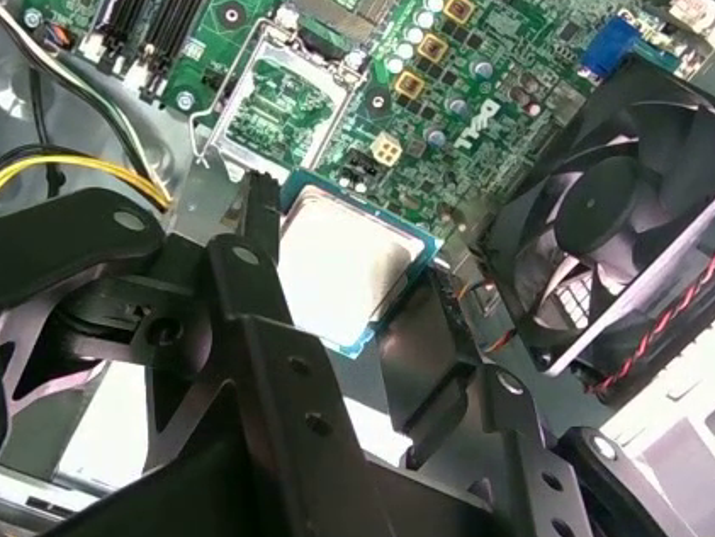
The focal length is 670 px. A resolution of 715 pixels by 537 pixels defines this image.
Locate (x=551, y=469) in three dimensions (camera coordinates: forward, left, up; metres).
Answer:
(0.100, -0.028, -0.030)

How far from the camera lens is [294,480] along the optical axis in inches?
2.75

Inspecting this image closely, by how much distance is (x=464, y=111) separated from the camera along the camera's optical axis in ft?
1.025

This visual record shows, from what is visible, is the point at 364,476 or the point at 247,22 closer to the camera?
the point at 364,476

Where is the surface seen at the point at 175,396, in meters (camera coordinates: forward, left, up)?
(0.109, 0.030, -0.021)

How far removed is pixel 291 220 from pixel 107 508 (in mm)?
86

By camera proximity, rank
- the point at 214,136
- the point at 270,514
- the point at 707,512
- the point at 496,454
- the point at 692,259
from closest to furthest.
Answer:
1. the point at 270,514
2. the point at 496,454
3. the point at 692,259
4. the point at 214,136
5. the point at 707,512

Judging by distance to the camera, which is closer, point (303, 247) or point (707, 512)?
point (303, 247)

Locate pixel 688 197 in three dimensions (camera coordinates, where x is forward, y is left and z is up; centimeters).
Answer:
(20.5, -9.6, 2.0)

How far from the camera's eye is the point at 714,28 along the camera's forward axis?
28.2cm

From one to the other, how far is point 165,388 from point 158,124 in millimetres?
234

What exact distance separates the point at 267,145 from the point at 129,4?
0.085 metres

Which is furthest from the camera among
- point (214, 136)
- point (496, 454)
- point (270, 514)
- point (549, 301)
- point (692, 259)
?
point (214, 136)

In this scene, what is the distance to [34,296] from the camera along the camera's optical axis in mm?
83

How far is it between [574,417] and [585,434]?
0.114 metres

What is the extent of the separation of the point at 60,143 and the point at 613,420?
0.887 feet

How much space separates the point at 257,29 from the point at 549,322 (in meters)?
0.171

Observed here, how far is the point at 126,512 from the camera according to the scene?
65 millimetres

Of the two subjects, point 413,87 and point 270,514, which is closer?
point 270,514

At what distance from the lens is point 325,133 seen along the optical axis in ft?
1.034

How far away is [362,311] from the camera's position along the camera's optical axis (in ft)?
0.504

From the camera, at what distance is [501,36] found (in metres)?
0.304

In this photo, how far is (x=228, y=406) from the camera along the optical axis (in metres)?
0.087
